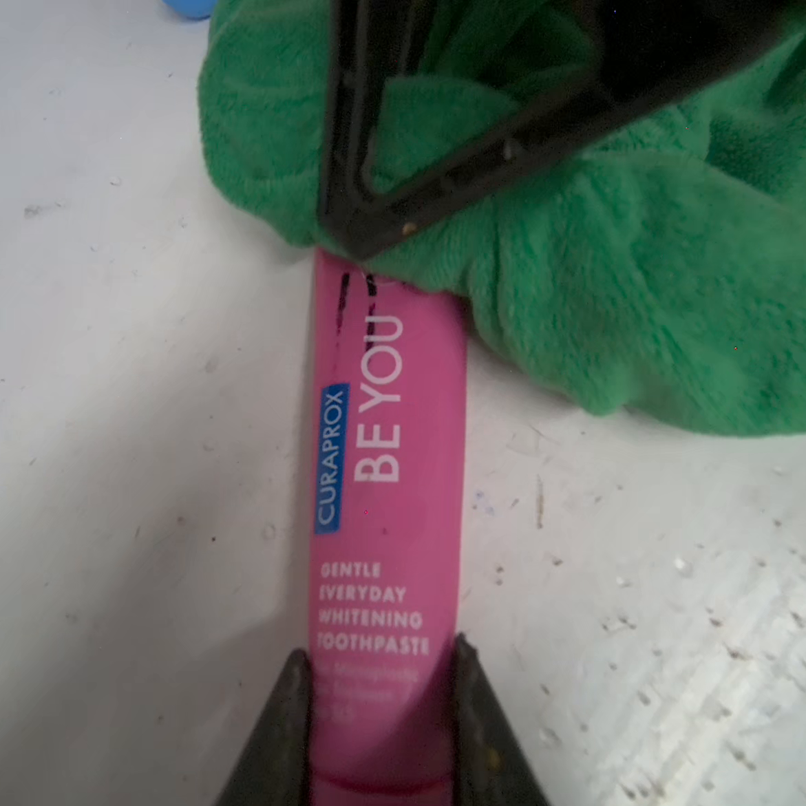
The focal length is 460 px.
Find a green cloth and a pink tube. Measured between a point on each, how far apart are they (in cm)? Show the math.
Green cloth: at (756, 265), depth ≈ 8.1 cm
Pink tube: at (389, 334), depth ≈ 10.0 cm
Offset across the image ≈ 6.4 cm
Depth offset = 10.0 - 8.1 = 1.9 cm
Straight-line distance = √(offset across the image² + depth offset²) = √(6.4² + 1.9²) = 6.7 cm
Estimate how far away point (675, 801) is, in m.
0.090
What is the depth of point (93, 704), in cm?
11.3
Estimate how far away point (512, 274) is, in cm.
9.0
